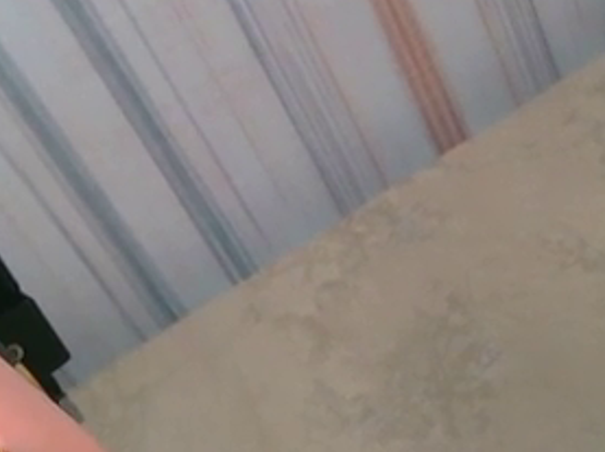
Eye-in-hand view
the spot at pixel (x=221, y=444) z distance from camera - 57 centimetres
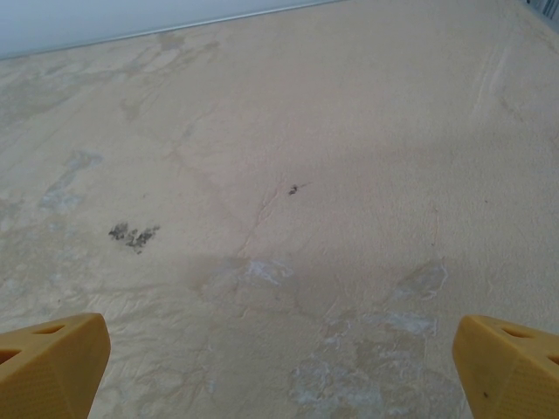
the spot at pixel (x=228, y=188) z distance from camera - 22 centimetres
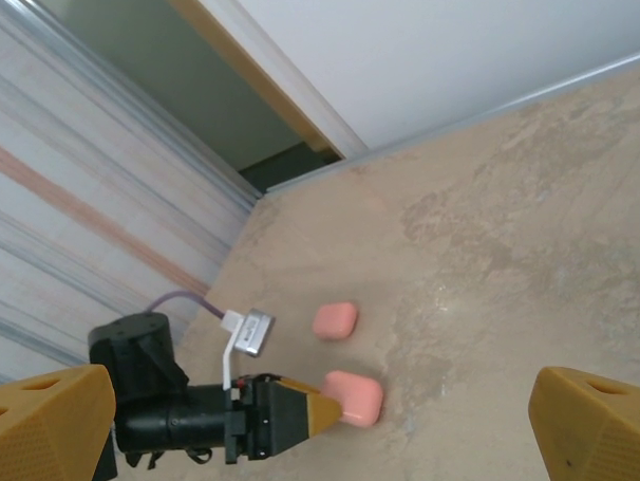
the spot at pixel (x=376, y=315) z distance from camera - 48 centimetres
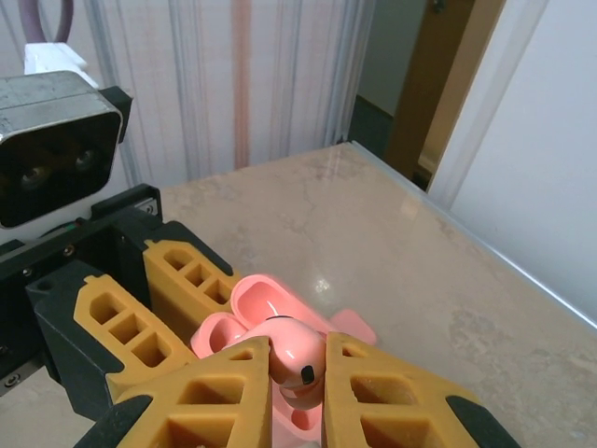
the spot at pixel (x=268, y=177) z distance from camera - 72 centimetres
